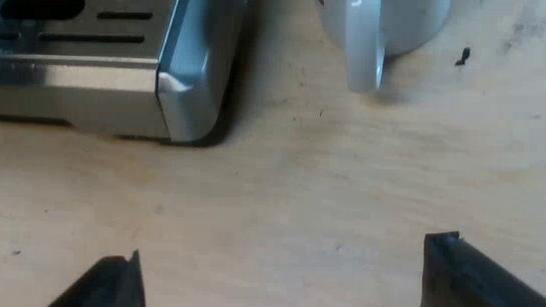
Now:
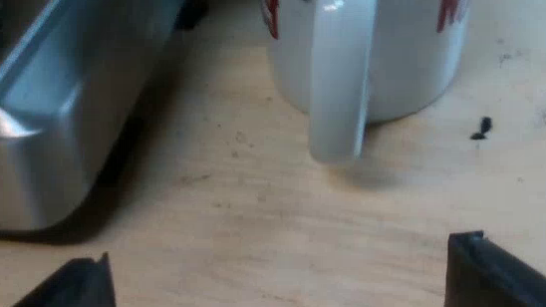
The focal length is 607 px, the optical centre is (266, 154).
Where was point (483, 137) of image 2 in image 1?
[464, 63]
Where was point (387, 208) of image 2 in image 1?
[400, 116]
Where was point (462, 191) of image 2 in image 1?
[448, 102]
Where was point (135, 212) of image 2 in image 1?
[242, 125]
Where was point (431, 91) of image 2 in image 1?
[430, 32]
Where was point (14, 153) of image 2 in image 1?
[179, 100]
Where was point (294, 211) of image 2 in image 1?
[341, 120]
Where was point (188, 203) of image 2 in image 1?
[275, 118]
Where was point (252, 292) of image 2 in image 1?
[319, 171]
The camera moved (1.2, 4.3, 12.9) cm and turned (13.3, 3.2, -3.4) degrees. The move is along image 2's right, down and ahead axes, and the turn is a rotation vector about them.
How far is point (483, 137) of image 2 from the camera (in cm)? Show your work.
Match in image 1: (464, 63)
Lens distortion: small
Without the rotation = (464, 63) rotated by (-13.3, -3.2, 3.4) degrees = (427, 216)
Shift in y = 216 - 137 = 79 px
Pixels from centre = 216 - 154 = 62 px
Depth = (focal length * move down - pixels from centre * move ahead) / shift = (607 * 4.3 - 62 * 12.9) / 79 = (2610.1 - 799.8) / 79 = 1810.3 / 79 = 22.9 cm
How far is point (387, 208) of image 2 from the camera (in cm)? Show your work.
Match in image 1: (400, 116)
Lens distortion: small
Without the rotation = (400, 116) rotated by (-13.3, -3.2, 3.4) degrees = (364, 265)
Shift in y = 265 - 208 = 57 px
Pixels from centre = 265 - 154 = 111 px
Depth = (focal length * move down - pixels from centre * move ahead) / shift = (607 * 4.3 - 111 * 12.9) / 57 = (2610.1 - 1431.9) / 57 = 1178.2 / 57 = 20.7 cm
